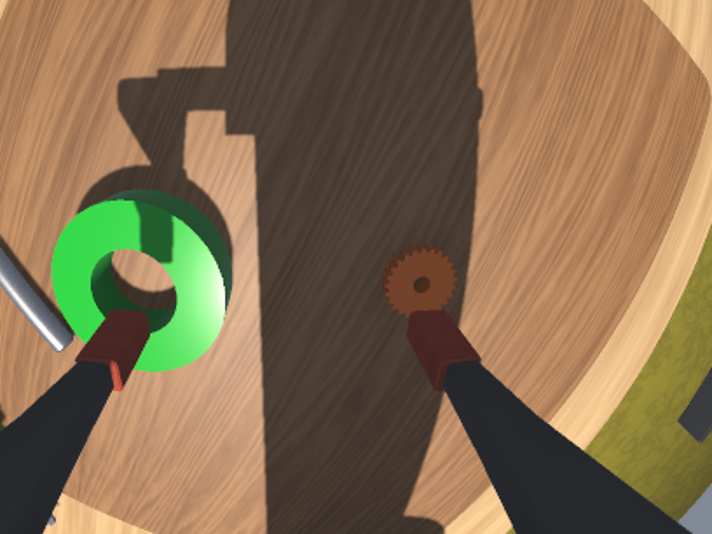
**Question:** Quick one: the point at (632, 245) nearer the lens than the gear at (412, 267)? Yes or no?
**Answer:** no

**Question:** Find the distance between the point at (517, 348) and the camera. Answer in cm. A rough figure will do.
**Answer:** Approximately 18 centimeters.

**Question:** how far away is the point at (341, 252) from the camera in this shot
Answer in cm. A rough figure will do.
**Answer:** About 15 centimeters.

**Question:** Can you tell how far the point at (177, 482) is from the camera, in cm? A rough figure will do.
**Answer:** Maybe 18 centimeters.

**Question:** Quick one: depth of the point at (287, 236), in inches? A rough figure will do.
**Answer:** That's 6 inches.

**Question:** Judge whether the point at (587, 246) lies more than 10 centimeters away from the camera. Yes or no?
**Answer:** yes

